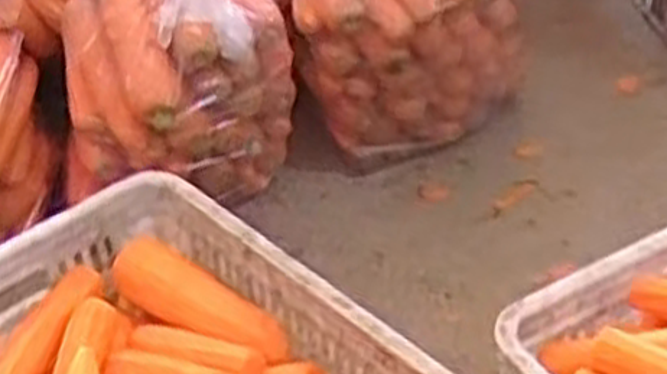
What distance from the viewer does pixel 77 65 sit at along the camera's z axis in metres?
1.354

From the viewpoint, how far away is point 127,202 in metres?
1.073

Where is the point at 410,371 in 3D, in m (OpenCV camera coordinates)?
(0.055, 0.133, 0.844)

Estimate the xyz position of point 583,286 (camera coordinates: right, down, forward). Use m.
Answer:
(0.189, 0.075, 0.886)

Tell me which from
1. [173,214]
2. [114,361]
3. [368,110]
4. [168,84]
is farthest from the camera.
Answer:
[368,110]

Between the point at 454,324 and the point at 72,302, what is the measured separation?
1.560 ft

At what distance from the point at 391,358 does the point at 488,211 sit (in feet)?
2.080

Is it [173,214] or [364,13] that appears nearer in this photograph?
[173,214]

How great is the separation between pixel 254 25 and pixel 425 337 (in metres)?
0.402

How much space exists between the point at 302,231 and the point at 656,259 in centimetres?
57.6

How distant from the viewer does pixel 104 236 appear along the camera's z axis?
1.055 metres

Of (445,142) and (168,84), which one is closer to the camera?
(168,84)

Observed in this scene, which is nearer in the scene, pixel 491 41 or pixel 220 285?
pixel 220 285

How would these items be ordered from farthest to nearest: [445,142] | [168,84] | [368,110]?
[445,142] → [368,110] → [168,84]

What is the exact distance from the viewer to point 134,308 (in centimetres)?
101.0

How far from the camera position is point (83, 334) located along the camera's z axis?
0.941 m

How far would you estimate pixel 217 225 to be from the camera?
40.09 inches

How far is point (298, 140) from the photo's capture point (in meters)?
1.568

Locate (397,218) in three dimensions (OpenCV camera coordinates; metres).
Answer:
(0.078, 0.039, 1.420)

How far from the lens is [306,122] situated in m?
1.515

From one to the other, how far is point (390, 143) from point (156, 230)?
1.671ft

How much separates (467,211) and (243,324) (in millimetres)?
565

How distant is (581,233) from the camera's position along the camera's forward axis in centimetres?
145.3
